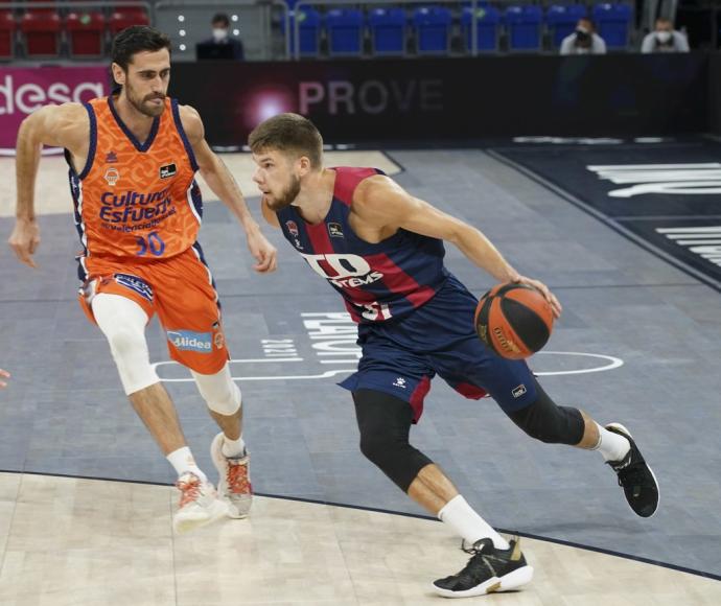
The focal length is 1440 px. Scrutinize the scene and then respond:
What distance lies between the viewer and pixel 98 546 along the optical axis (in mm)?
5688

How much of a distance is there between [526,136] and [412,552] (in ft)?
46.3

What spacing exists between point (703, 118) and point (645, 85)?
933 mm

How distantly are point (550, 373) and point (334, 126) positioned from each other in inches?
434

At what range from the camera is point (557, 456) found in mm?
6859

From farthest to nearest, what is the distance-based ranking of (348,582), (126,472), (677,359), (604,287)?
(604,287), (677,359), (126,472), (348,582)

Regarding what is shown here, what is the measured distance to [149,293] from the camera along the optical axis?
6008 millimetres

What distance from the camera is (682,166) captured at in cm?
1659

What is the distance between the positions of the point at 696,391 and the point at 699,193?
7185 mm

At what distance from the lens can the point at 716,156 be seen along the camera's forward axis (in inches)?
683

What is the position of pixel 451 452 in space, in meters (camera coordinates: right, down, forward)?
(0.44, 0.72, 6.94)

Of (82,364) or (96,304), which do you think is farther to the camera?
(82,364)

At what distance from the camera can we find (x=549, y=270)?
11352mm

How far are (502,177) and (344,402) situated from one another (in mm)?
8576

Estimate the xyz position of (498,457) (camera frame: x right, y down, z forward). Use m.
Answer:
(0.66, 0.73, 6.87)

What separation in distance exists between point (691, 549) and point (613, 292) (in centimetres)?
508

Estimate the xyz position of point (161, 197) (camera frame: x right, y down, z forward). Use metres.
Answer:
(-0.85, -0.45, 6.18)

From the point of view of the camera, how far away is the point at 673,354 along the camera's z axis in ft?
28.9

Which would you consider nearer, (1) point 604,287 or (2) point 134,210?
(2) point 134,210

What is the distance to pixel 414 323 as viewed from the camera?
5613mm

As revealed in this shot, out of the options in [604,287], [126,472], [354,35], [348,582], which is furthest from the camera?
[354,35]

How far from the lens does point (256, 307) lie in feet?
33.6
